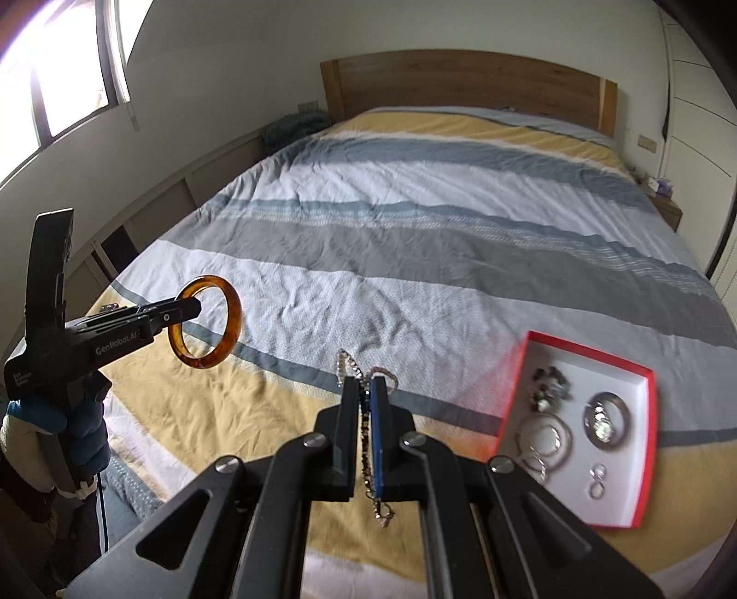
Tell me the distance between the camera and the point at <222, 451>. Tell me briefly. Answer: About 277 millimeters.
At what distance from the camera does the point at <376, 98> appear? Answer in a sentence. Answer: It's about 1406 millimeters away.
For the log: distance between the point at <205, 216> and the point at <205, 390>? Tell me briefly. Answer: Around 622 millimeters.
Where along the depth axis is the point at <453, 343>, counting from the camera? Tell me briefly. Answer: Roughly 343 millimeters.
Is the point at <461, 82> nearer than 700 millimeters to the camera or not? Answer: no
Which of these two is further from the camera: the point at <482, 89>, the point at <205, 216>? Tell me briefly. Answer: Probably the point at <482, 89>.
